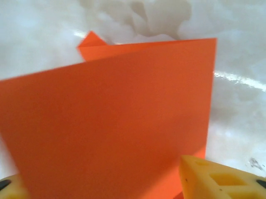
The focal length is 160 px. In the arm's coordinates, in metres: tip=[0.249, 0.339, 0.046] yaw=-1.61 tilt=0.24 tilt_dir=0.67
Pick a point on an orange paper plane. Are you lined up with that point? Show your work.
Orange paper plane: at (116, 115)
Spot straight below the gripper: (134, 162)
Gap right in the picture ≈ -0.003 m
Gap up in the picture ≈ 0.037 m
Picture right, in the arm's axes = (cos(yaw), sin(yaw)) = (cos(-1.61), sin(-1.61)) = (-0.039, -0.999)
Picture up, in the arm's axes = (-sin(yaw), cos(yaw)) = (0.999, -0.039)
Move = gap right * picture right + gap up * picture up = -0.003 * (-0.039, -0.999) + 0.037 * (0.999, -0.039) = (0.037, 0.002) m
New position = tip + move = (0.249, 0.339) + (0.037, 0.002) = (0.286, 0.341) m
Distance to move = sqrt(0.037^2 + 0.002^2) = 0.037 m
Lined up (within 0.02 m)? 0.037 >= 0.02, so no
